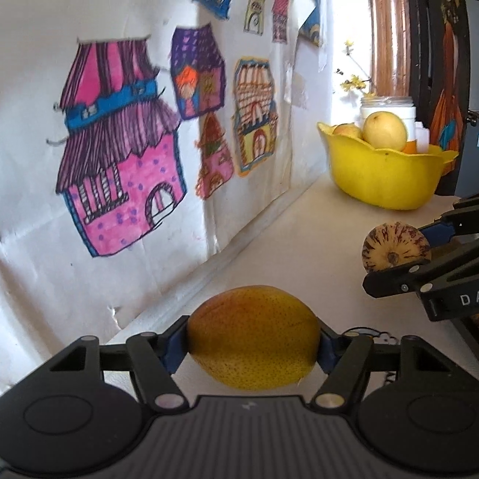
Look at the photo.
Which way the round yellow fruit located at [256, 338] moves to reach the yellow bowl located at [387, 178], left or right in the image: right.
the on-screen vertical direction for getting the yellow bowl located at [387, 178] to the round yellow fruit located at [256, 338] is down
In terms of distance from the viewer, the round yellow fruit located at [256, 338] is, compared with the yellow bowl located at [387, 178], closer.
